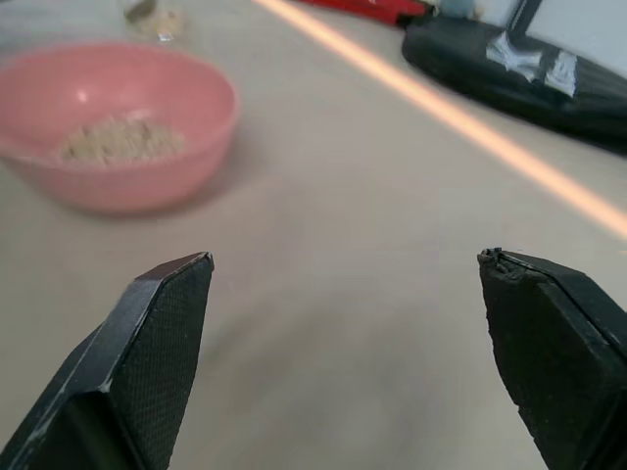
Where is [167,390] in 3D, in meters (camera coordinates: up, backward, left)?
(-0.029, -0.071, 0.026)

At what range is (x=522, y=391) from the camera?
0.08 m

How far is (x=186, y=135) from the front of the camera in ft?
0.87

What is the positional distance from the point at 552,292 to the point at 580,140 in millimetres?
413

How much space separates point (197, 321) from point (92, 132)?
225 mm

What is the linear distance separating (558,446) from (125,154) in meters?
0.26

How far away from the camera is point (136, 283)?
75 mm

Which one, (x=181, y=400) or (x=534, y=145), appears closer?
(x=181, y=400)

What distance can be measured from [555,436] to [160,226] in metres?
0.20

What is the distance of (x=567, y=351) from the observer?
0.07 meters

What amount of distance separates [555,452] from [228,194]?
0.692 ft

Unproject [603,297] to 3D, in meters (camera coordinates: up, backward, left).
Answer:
(-0.011, -0.068, -0.051)

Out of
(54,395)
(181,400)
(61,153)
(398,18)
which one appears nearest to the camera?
(54,395)

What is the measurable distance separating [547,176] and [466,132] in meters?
0.08

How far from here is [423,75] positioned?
445mm

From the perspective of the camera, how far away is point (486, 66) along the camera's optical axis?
42.2 centimetres

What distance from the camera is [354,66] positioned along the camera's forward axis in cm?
43.3

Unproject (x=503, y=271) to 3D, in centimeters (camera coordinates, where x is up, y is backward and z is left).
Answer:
(-0.9, -8.9, -4.4)

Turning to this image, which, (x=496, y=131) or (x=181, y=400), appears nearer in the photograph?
(x=181, y=400)

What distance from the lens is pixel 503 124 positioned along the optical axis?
39.1cm

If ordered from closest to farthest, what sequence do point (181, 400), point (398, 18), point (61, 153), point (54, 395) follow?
point (54, 395) → point (181, 400) → point (61, 153) → point (398, 18)

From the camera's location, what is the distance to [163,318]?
0.07 metres

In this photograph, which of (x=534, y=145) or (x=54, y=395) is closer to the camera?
(x=54, y=395)
